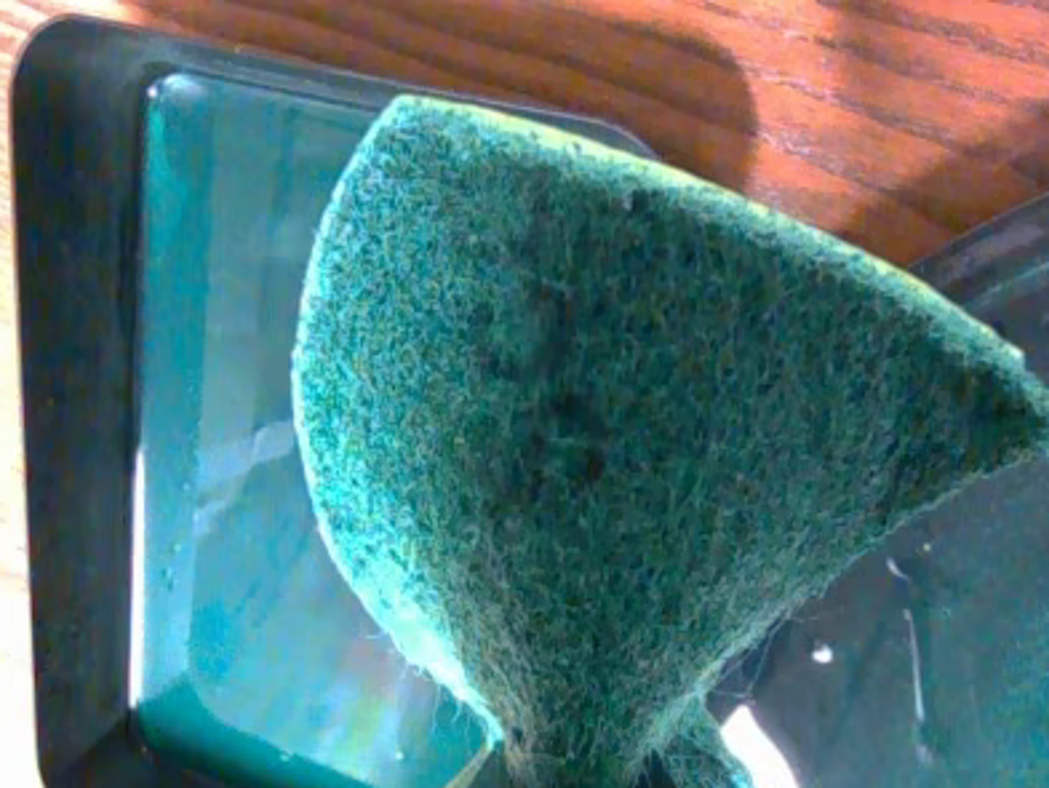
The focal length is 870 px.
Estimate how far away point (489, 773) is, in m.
0.083
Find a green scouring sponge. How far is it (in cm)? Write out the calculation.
Position in the image: (639, 399)
Endpoints: (356, 588), (791, 221)
Size in the image = sqrt((791 - 356)^2 + (588 - 221)^2) = 569 px
True size: about 5.4 cm
Depth = focal length * true size / size in the image = 870 * 5.4 / 569 = 8.3 cm
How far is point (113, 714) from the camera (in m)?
0.327
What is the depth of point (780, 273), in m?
0.078
